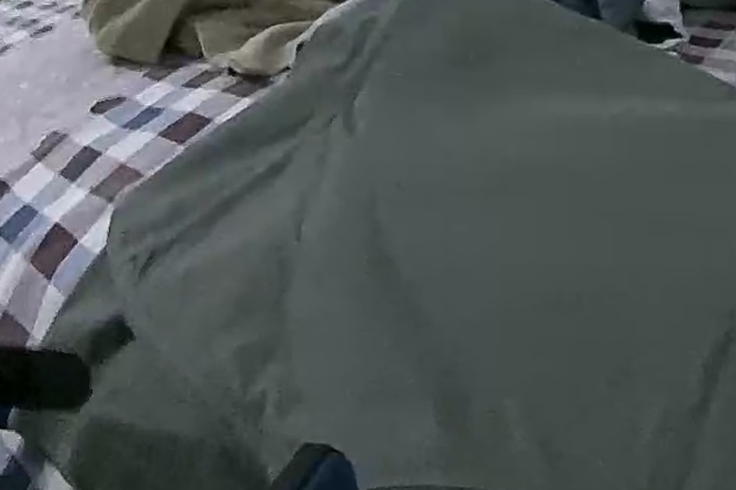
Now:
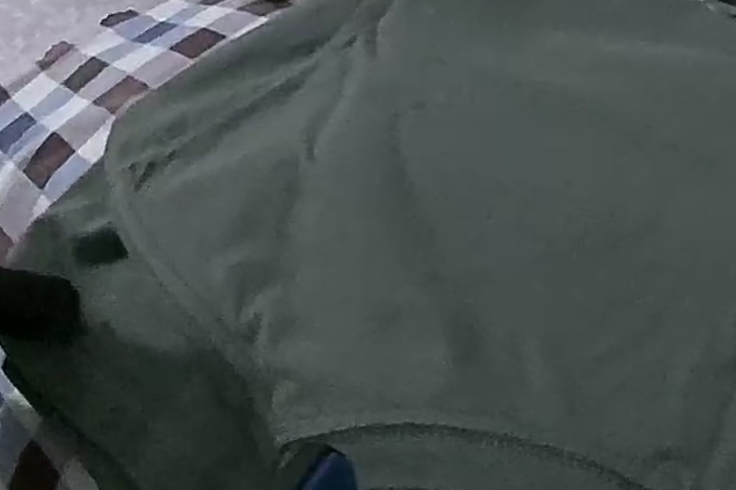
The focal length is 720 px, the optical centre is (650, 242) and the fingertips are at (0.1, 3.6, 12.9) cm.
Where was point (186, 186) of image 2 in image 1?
[186, 272]
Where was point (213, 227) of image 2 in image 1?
[215, 310]
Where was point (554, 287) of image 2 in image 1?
[531, 349]
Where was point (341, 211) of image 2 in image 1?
[331, 288]
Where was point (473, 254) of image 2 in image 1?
[455, 322]
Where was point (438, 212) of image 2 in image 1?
[421, 285]
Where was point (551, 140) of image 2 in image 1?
[522, 207]
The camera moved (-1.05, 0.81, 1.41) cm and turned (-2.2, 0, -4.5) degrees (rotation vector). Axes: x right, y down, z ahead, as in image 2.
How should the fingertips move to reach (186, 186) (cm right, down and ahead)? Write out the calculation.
Same point in image 1: (186, 272)
Lens distortion: too large to triangulate
Estimated depth ≈ 20.6 cm
Right of the camera ≈ -15.7 cm
Down from the camera ≈ -1.9 cm
Offset = (right, down, depth) − fingertips = (-15.7, -1.9, 20.6) − (0.1, 3.6, 12.9) = (-15.8, -5.5, 7.7) cm
Between the fingers? no
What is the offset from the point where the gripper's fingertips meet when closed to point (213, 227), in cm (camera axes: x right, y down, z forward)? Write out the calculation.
Same point in image 1: (215, 310)
Lens distortion: too large to triangulate
Estimated depth ≈ 19.4 cm
Right of the camera ≈ -13.6 cm
Down from the camera ≈ -0.5 cm
Offset = (right, down, depth) − fingertips = (-13.6, -0.5, 19.4) − (0.1, 3.6, 12.9) = (-13.7, -4.1, 6.5) cm
Between the fingers? no
